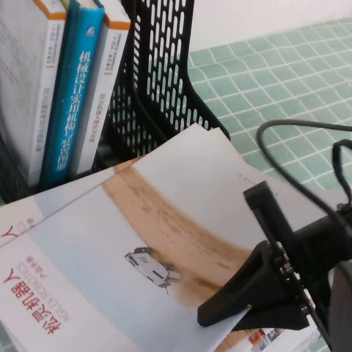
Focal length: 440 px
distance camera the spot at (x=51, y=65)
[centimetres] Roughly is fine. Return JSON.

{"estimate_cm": 36}

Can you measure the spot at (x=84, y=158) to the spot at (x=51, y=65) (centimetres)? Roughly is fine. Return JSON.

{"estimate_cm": 12}

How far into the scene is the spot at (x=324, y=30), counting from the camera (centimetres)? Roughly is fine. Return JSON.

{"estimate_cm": 102}

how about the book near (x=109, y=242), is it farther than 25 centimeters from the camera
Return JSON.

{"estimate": true}

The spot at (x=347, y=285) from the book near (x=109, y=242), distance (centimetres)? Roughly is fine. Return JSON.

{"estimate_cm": 35}

